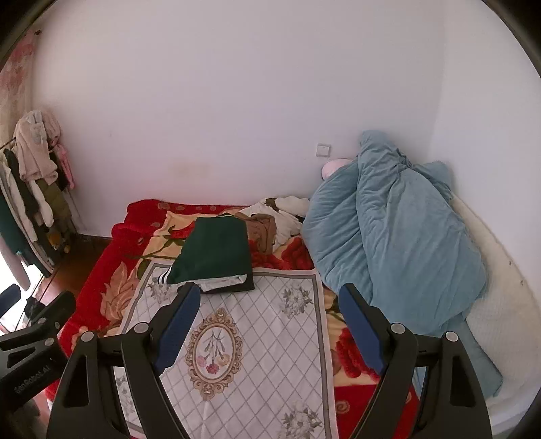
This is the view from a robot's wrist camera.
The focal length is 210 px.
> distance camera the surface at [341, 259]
I'd say 81.5 centimeters.
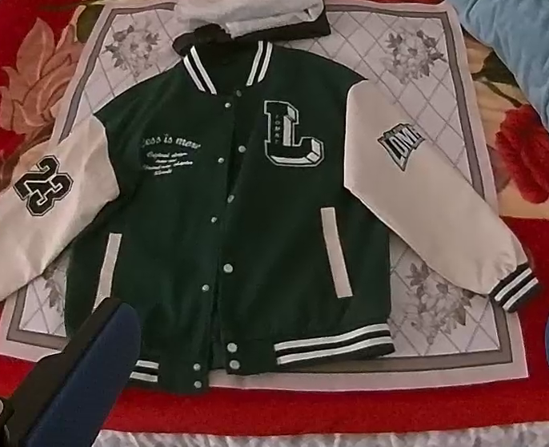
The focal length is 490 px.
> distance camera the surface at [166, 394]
I'd say 68.0 centimeters.
